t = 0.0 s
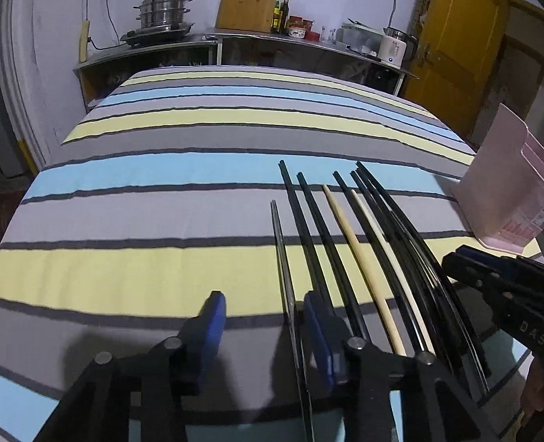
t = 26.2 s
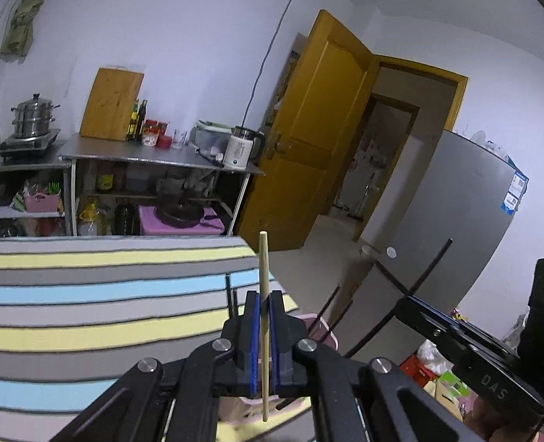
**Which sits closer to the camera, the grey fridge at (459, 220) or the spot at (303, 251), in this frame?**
The grey fridge at (459, 220).

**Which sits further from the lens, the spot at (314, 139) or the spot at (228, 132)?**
The spot at (314, 139).

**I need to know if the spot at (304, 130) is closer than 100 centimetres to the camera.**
No.

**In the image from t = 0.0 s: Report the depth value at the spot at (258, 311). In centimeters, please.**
12.5 centimetres.

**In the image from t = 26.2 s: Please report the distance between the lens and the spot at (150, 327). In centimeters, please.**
35.4 centimetres.

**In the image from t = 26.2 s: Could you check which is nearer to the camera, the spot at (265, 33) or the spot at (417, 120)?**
The spot at (265, 33).

